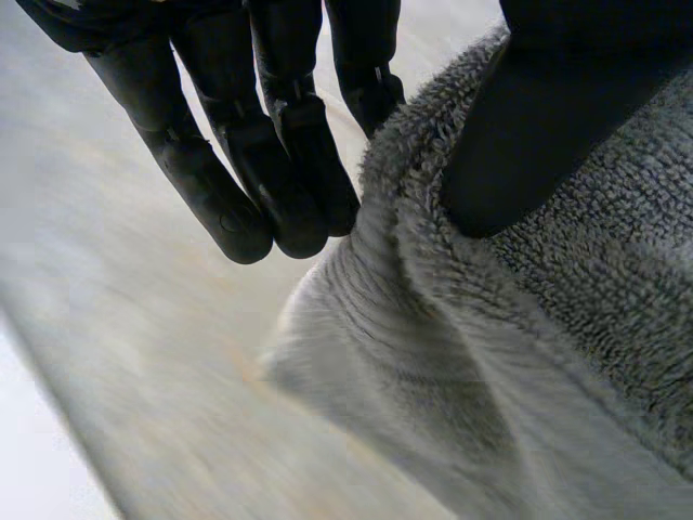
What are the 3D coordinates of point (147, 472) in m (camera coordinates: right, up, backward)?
(-0.238, -0.250, -0.503)

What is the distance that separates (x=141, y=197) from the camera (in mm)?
624

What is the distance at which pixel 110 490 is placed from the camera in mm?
502

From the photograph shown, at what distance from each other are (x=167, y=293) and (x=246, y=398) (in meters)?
0.183

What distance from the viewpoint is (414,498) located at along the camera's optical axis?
0.436 meters

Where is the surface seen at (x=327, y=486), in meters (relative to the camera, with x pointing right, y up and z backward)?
(-0.022, -0.242, -0.459)

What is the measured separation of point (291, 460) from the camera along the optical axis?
47.4cm

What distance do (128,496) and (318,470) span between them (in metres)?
0.234

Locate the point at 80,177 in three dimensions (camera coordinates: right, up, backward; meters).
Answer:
(-0.416, 0.135, -0.658)

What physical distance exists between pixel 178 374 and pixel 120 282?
163 mm

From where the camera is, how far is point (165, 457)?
0.504 metres

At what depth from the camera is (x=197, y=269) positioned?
57.1cm

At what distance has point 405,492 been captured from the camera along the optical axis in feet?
1.442

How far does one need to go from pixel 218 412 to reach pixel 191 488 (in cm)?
8.8

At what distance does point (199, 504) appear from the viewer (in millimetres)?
480

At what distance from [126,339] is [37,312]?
0.151 meters

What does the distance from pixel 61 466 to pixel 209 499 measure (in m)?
0.199

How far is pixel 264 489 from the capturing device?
18.57 inches
